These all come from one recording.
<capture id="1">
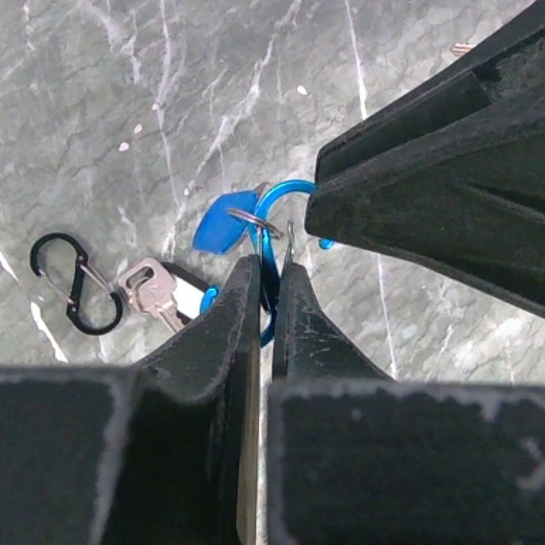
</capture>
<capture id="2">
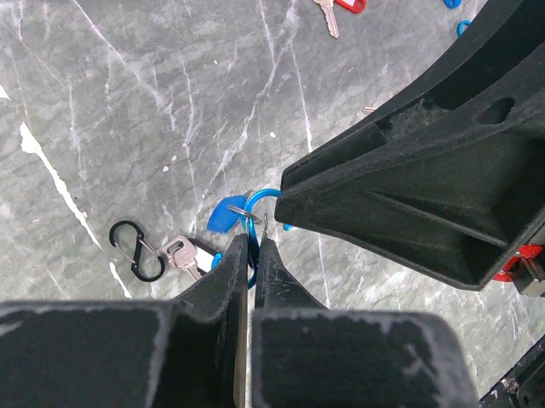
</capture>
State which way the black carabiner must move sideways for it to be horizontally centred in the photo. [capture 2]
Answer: Right
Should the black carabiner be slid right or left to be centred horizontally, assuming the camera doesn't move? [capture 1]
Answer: Right
